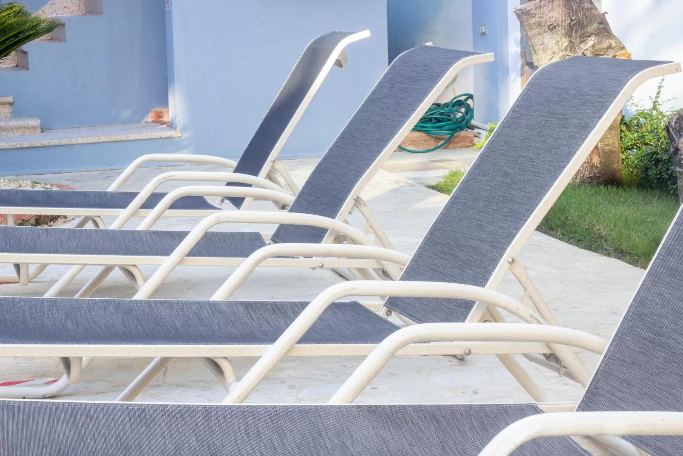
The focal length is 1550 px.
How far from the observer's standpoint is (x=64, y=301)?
4.33m

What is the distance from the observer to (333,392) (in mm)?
4871

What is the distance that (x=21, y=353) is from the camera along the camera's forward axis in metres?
3.50

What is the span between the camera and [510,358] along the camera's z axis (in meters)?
3.73

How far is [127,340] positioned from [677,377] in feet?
4.44

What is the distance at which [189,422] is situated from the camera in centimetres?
291

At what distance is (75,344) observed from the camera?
3.55 m

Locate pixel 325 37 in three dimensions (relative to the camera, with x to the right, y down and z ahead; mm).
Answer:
(-85, -1009, 8258)

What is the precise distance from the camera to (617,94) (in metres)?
4.19

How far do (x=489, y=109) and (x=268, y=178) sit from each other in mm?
8629

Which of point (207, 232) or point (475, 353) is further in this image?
point (207, 232)

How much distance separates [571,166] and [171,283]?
3.48 metres

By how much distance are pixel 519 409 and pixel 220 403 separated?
0.61 m

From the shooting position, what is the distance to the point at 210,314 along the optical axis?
13.9ft

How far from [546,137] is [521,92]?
18.0 inches

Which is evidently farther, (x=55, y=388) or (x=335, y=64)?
(x=335, y=64)

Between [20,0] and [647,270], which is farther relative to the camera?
[20,0]

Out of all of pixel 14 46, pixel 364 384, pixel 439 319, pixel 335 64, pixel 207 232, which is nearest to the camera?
pixel 364 384

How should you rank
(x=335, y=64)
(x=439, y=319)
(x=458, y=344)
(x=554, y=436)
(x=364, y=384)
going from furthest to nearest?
1. (x=335, y=64)
2. (x=439, y=319)
3. (x=458, y=344)
4. (x=364, y=384)
5. (x=554, y=436)

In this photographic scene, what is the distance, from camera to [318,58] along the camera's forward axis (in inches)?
314

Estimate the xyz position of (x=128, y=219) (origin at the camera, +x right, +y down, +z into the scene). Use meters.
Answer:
(-0.88, -0.04, 6.42)

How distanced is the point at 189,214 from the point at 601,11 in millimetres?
7887

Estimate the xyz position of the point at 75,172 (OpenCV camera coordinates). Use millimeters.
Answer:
(-2433, -511, 14195)
